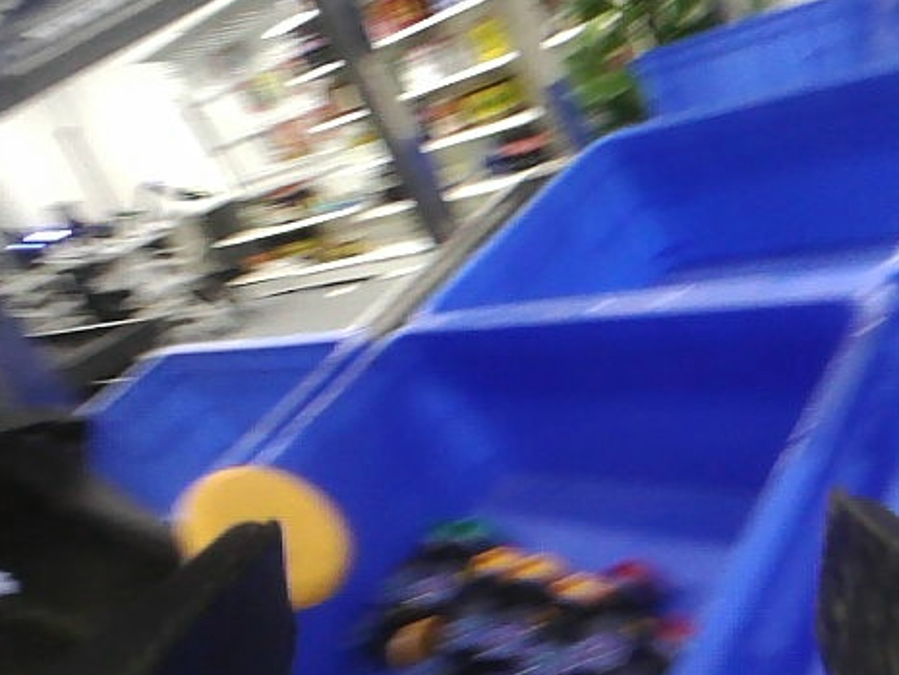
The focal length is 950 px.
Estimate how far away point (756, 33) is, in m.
1.59
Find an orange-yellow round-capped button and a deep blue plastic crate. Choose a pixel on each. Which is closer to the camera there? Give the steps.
Orange-yellow round-capped button: at (232, 496), depth: about 21.8 cm
Deep blue plastic crate: at (841, 35), depth: about 151.3 cm
Depths: 21.8 < 151.3
Answer: orange-yellow round-capped button
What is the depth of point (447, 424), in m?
0.79
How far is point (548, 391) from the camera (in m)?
0.70
